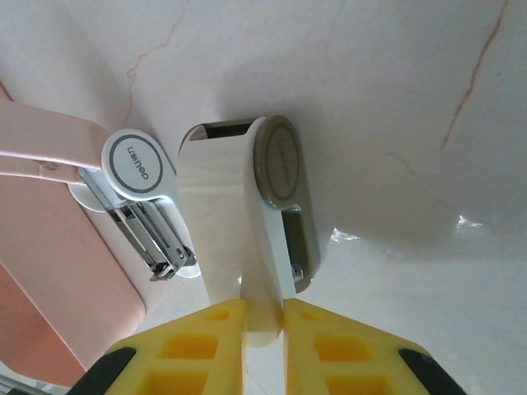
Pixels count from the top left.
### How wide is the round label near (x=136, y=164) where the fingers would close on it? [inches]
0.8 inches

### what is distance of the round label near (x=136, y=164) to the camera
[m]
0.112 meters

